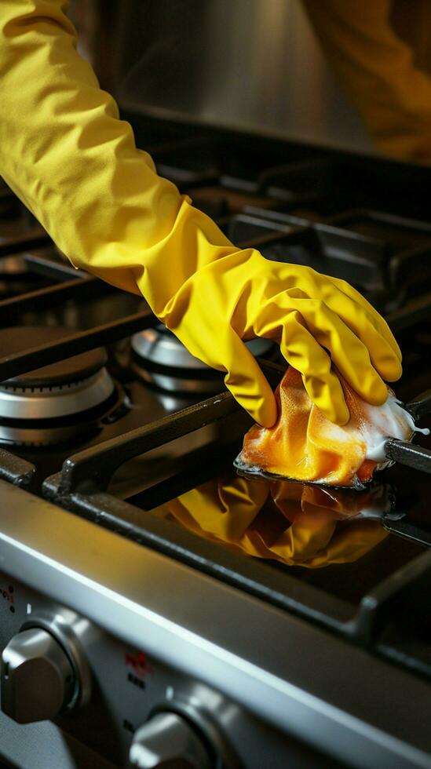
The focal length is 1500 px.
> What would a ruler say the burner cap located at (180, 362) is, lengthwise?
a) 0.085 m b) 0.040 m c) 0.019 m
a)
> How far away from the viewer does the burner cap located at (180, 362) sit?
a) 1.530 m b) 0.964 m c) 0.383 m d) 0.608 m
b)
